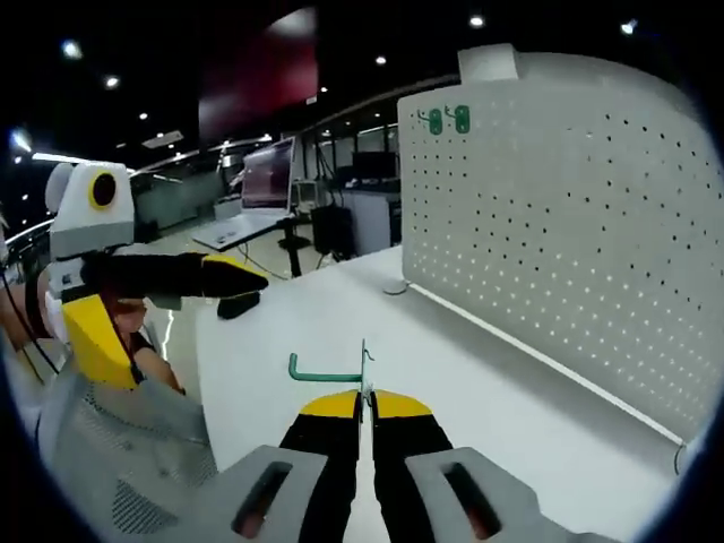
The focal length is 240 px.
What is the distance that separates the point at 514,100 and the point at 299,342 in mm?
460

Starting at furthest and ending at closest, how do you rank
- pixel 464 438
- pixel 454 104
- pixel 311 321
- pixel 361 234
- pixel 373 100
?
pixel 373 100 > pixel 361 234 > pixel 311 321 > pixel 454 104 > pixel 464 438

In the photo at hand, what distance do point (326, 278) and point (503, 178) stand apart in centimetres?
42.1

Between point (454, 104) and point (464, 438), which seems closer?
point (464, 438)

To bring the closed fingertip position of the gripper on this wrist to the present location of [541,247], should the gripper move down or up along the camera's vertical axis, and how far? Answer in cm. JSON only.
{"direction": "up", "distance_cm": 9.6}

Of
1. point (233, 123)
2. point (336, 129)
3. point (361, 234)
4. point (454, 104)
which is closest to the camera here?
point (454, 104)

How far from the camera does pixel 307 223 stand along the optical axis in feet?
13.949

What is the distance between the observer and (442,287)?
16.31 inches

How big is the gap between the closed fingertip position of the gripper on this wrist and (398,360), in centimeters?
19.6

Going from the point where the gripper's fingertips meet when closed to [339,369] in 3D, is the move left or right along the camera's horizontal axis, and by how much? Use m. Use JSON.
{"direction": "left", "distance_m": 0.046}

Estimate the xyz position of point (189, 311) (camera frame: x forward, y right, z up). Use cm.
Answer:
(183.3, -170.1, -31.2)

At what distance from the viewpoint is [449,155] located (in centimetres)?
31.0

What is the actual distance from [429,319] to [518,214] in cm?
22.2

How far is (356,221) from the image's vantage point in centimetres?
260.5

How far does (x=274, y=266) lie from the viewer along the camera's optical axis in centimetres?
260.2

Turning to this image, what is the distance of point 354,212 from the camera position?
2.581m

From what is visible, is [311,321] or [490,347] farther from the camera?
[311,321]

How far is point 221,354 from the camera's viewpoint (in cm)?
32.1

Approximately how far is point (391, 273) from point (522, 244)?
1.071ft

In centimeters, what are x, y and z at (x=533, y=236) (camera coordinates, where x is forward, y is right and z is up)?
(24.6, 21.2, 5.4)

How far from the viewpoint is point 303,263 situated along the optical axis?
8.885 ft

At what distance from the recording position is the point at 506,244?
11.20 inches

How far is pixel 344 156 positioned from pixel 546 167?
5.339 meters

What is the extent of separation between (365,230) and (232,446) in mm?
2466

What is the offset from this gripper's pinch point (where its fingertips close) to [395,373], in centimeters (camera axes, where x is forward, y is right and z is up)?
(16.3, 2.7, -6.7)

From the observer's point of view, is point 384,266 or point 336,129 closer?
point 384,266

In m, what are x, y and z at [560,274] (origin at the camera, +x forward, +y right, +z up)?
(0.224, 0.241, 0.006)
